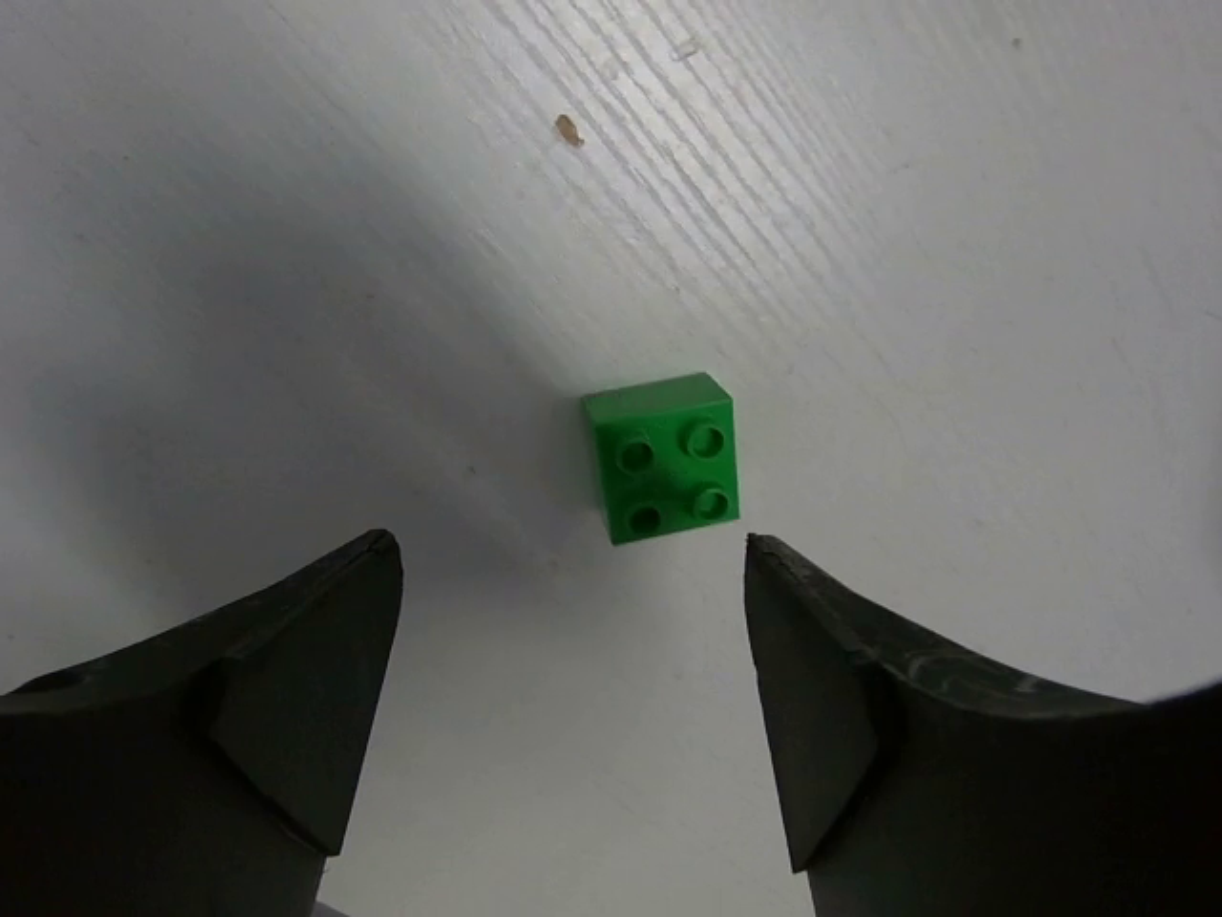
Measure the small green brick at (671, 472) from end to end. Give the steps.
Real span ≈ 3.5 cm
Edge pixels: (653, 382), (683, 529)
Span in pixels = √((683 − 653)² + (529 − 382)²) = 150 px
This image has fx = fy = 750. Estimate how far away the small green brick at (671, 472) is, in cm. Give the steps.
Depth = focal length × real span ÷ span in pixels = 750 × 3.5 ÷ 150 = 17.5 cm
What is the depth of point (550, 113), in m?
0.153
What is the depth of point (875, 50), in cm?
15.9
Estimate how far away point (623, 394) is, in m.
0.177
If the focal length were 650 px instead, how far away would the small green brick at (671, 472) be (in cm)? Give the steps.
Depth = focal length × real span ÷ span in pixels = 650 × 3.5 ÷ 150 = 15.2 cm
